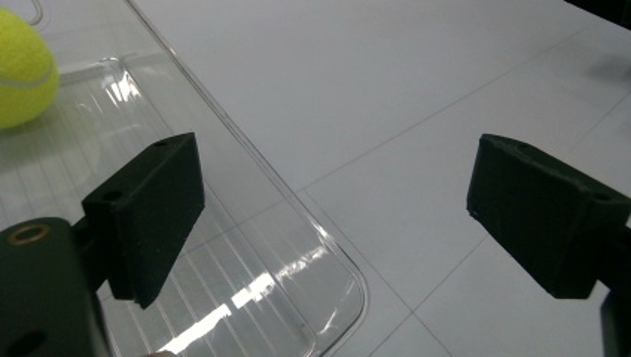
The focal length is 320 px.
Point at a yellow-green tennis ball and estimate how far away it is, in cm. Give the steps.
Position in the image: (23, 70)
Opposite edges: (29, 26), (29, 121)
Apparent size = 121 − 26 = 95 px
Actual size ≈ 5.1 cm
Distance from the camera = focal length × actual size / apparent size = 320 × 5.1 / 95 = 17.2 cm
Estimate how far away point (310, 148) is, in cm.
21.9
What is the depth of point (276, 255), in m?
0.17
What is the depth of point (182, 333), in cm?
13.9
